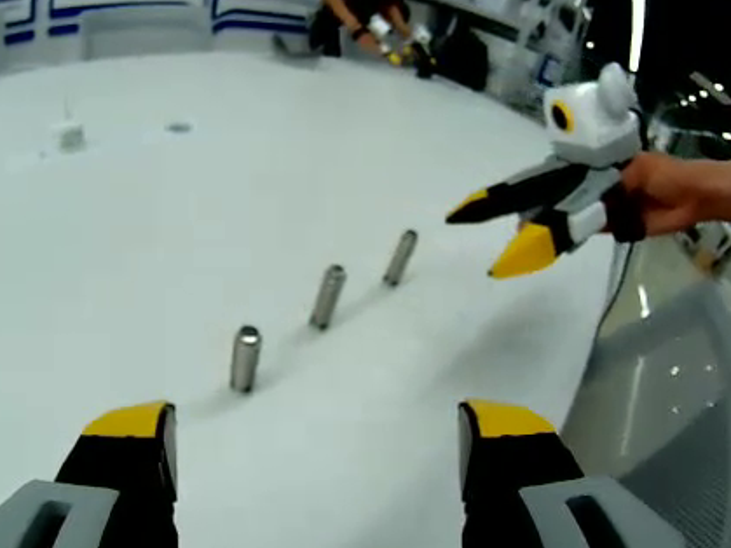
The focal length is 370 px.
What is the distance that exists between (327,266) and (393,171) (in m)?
0.268

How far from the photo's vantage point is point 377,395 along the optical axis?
0.255 meters

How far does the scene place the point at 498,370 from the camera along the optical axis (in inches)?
12.02

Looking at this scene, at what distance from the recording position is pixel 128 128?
42.7 cm

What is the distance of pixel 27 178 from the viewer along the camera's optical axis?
28.2 cm

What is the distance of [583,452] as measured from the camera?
28.0 cm

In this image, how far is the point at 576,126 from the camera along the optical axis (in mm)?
240

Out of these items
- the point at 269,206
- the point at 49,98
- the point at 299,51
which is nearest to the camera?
the point at 269,206

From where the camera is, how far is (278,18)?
2055 mm

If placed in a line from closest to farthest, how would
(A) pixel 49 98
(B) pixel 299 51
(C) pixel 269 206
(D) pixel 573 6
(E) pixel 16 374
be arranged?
1. (E) pixel 16 374
2. (C) pixel 269 206
3. (A) pixel 49 98
4. (B) pixel 299 51
5. (D) pixel 573 6

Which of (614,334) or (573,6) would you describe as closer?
(614,334)

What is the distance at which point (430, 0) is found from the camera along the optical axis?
2.105 meters

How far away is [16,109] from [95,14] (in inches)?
18.48

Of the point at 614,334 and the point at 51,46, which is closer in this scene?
the point at 614,334

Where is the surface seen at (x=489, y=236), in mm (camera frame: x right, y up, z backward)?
(170, 48, -485)

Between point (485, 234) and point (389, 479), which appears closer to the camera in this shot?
point (389, 479)

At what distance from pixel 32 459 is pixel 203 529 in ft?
0.359

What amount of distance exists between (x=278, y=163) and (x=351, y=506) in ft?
1.350

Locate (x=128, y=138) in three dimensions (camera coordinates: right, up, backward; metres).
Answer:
(-0.321, 0.181, -0.405)

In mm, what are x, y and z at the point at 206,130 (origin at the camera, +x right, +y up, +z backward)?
(-233, 213, -484)

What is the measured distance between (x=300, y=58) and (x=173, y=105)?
23.68 inches

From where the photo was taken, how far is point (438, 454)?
23.1cm

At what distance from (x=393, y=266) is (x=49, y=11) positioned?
6.961ft
